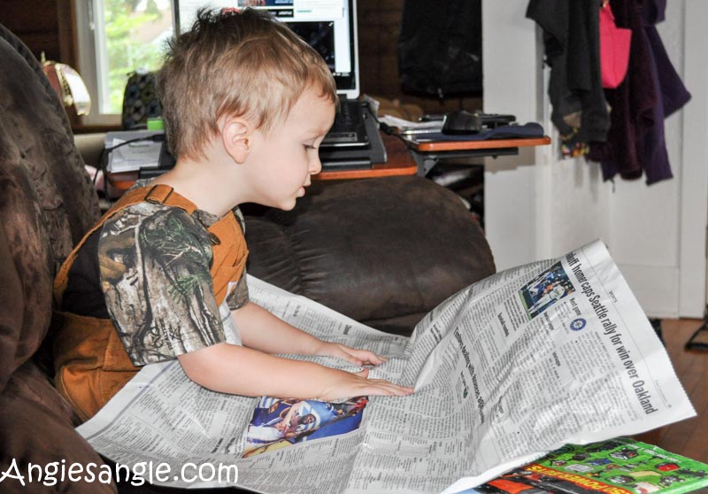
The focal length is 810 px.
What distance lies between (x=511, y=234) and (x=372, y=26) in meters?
2.42

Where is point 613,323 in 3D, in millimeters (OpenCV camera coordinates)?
(271, 80, 842)

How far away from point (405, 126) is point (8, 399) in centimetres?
139

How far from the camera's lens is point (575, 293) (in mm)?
910

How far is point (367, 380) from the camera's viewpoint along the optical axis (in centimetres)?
102

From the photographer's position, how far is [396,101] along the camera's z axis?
4102 millimetres

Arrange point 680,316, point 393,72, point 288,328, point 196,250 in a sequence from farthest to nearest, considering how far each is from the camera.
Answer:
1. point 393,72
2. point 680,316
3. point 288,328
4. point 196,250

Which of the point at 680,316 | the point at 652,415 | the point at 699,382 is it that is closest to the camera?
the point at 652,415

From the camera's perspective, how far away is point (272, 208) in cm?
152

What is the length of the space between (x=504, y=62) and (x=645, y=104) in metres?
0.67

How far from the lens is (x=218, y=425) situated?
0.94 metres

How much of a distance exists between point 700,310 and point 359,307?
2.26 meters

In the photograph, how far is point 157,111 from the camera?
3168mm

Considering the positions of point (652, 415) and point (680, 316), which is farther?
point (680, 316)

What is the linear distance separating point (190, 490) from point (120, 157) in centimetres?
96

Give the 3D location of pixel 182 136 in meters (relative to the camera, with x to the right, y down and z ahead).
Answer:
(-0.24, -0.15, 1.12)

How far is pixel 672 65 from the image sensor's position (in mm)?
2969

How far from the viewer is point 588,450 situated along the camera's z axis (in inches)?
32.0

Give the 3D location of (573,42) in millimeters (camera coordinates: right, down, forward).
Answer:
(662, -617, 2432)

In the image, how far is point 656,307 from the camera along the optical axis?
322 cm

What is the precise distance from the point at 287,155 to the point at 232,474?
45 centimetres

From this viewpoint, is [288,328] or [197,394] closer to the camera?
[197,394]

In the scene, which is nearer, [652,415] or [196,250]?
[652,415]
